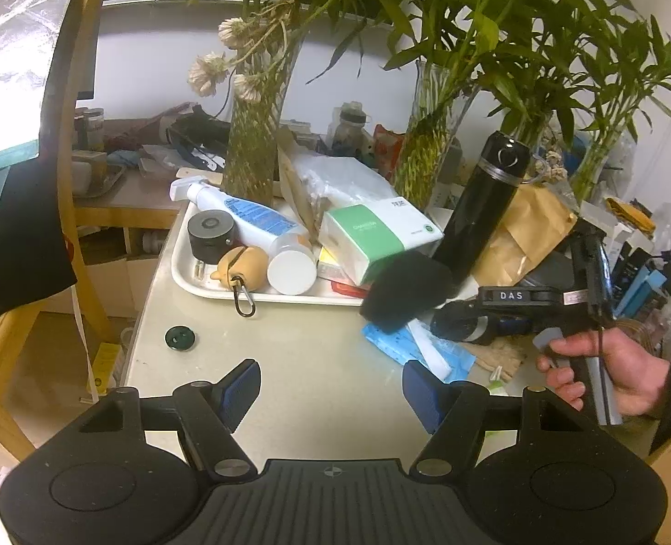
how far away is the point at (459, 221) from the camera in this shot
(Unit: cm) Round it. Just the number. 43
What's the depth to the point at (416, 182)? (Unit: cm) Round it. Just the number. 51
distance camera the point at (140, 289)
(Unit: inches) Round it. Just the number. 29
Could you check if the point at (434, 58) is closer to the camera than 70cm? yes
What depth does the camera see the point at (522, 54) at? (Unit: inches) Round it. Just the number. 13
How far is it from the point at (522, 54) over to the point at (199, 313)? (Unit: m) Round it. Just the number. 0.51
